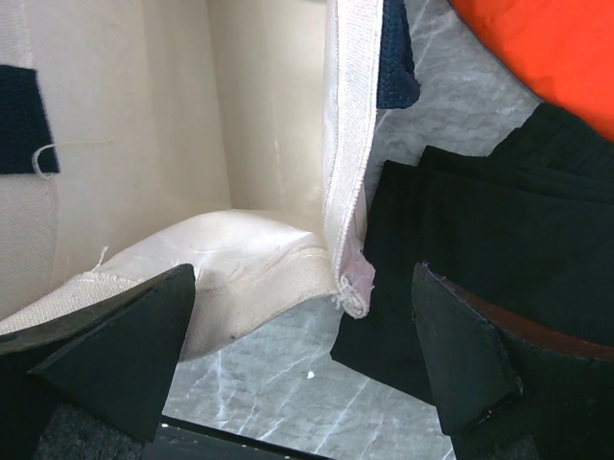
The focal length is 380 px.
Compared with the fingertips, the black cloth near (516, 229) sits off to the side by 17.3 cm to the right.
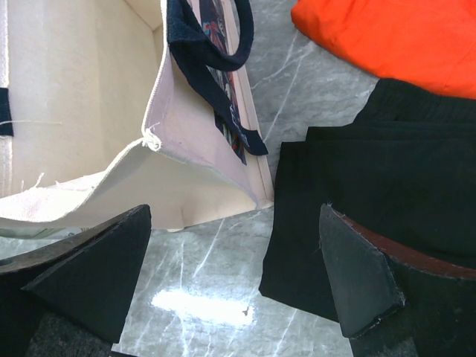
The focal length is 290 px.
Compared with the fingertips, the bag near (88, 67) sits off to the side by 14.5 cm to the left.
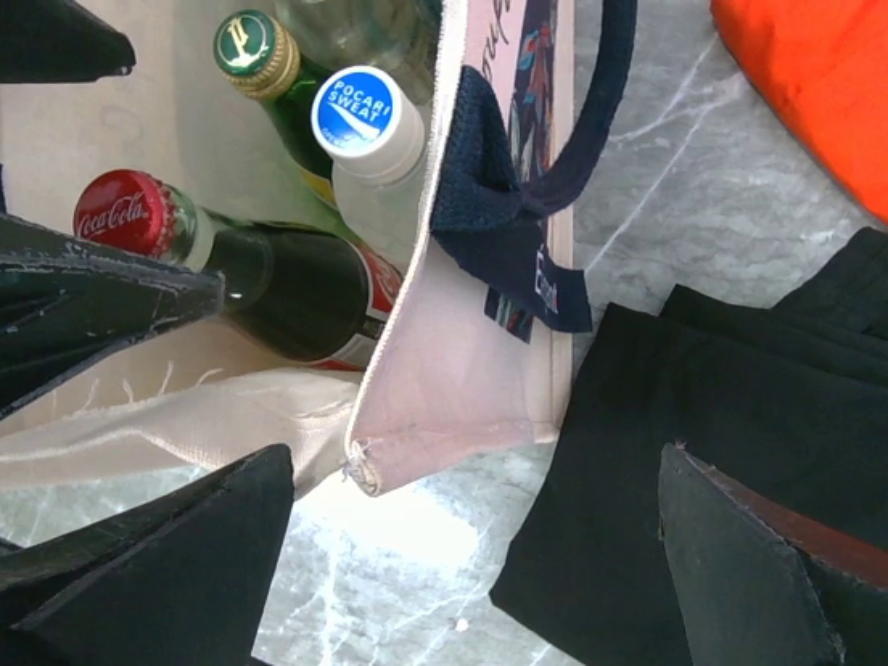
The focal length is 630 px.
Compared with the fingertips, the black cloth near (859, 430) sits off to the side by 18.6 cm to the right.
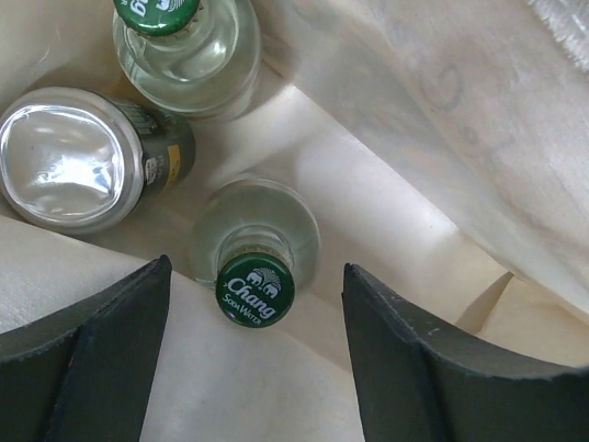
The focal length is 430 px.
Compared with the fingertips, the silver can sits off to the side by 6.4 cm to the left.
